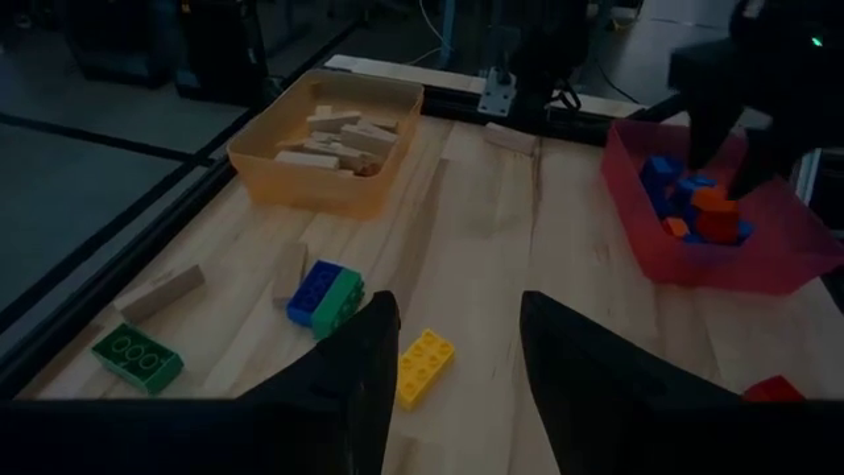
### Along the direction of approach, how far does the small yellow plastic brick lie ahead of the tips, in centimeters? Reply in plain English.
20.6 centimeters.

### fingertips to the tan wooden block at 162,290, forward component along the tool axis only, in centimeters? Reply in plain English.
About 25.7 centimeters along the axis.

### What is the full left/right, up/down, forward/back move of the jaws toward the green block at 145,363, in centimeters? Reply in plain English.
Move 23.8 centimeters left, 15.5 centimeters down and 19.1 centimeters forward.

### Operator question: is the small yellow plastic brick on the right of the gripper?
No.

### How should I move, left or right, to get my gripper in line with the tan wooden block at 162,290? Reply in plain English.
I'm going with left.

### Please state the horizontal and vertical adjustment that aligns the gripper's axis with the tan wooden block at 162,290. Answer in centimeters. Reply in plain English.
The alignment correction needed for the tan wooden block at 162,290 in the tool frame is 25.5 centimeters left and 12.3 centimeters down.

